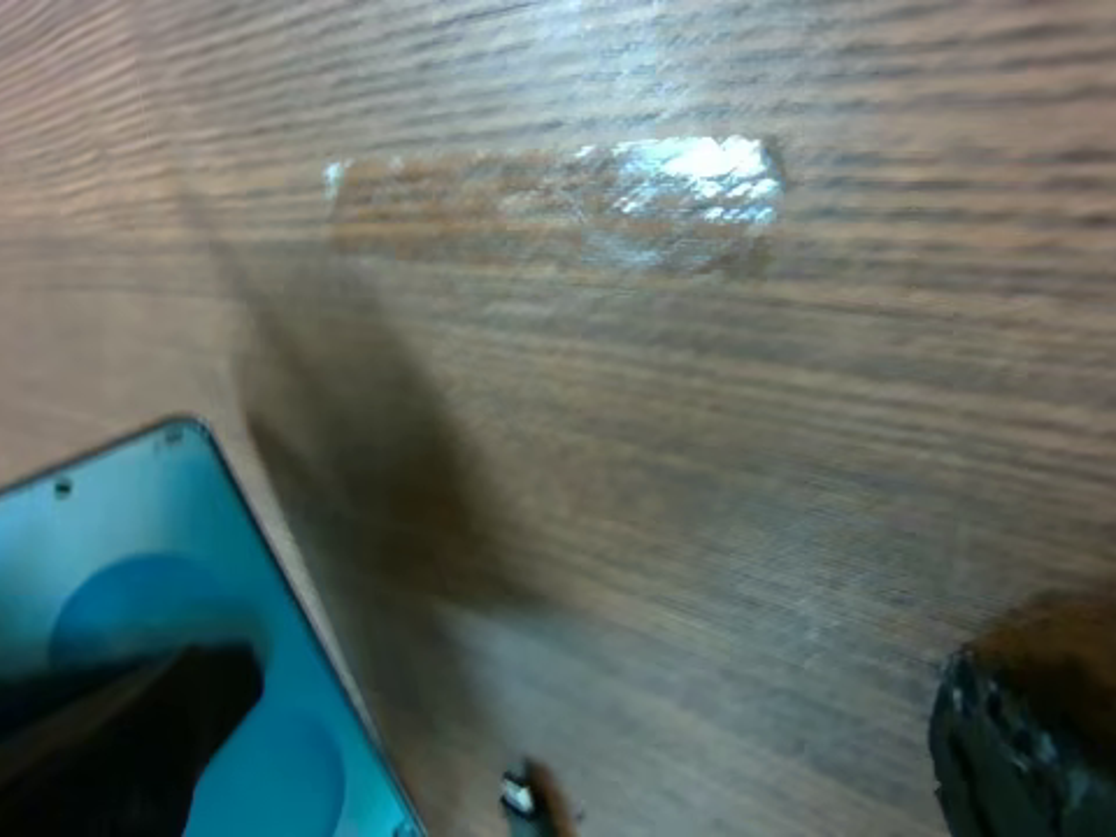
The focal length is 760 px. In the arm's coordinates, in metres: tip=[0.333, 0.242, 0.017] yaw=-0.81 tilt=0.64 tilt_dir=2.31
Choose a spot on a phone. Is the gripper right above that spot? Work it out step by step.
Phone: at (103, 566)
Where the gripper would land: (691, 579)
Offset right in the picture ≈ -0.106 m
Offset up in the picture ≈ -0.018 m
Picture right, in the arm's axes = (cos(yaw), sin(yaw)) = (cos(-0.81), sin(-0.81)) = (0.689, -0.724)
Picture up, in the arm's axes = (-sin(yaw), cos(yaw)) = (0.724, 0.689)
Move = offset right × picture right + offset up × picture up = -0.106 × (0.689, -0.724) + (-0.018) × (0.724, 0.689) = (-0.086, 0.064) m
Target = tip + move = (0.333, 0.242) + (-0.086, 0.064) = (0.247, 0.306) m
Distance to move = √((-0.086)² + 0.064²) = 0.107 m
Lined up (within 0.02 m)? 0.107 ≥ 0.02, so no
